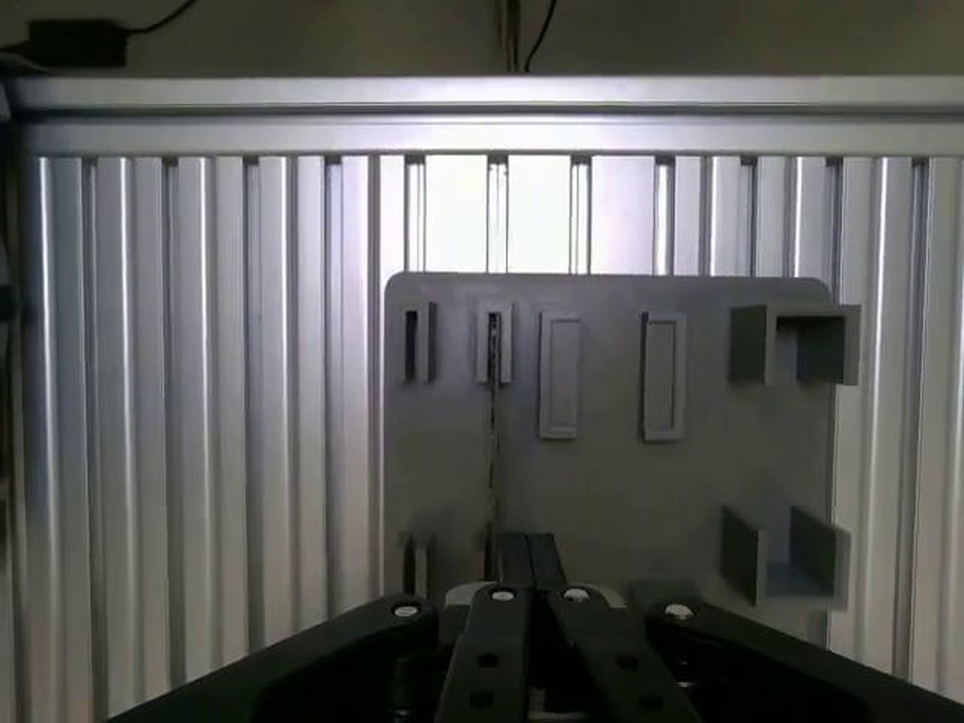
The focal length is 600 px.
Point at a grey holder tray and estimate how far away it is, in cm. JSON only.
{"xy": [668, 402], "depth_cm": 26.9}
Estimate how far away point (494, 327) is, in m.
0.260
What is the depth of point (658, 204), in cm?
28.4
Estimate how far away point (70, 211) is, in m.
0.288
